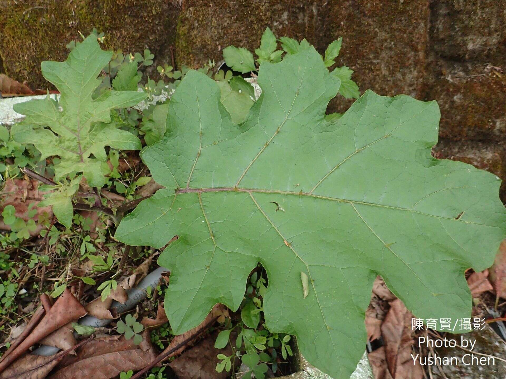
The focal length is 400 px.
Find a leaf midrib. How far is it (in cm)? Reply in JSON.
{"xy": [318, 196], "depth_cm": 29.1}
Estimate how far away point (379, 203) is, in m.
0.28
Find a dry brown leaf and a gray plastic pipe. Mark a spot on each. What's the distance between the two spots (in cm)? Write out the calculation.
Dry brown leaf: at (106, 347), depth ≈ 35.9 cm
Gray plastic pipe: at (119, 307), depth ≈ 37.2 cm
Offset across the image ≈ 3.3 cm
Depth offset = 37.2 - 35.9 = 1.3 cm
Distance = √(offset across the image² + depth offset²) = √(3.3² + 1.3²) = 3.5 cm
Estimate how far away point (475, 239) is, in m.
0.27
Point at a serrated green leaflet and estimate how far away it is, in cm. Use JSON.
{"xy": [76, 115], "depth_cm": 30.3}
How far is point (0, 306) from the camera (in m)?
0.38
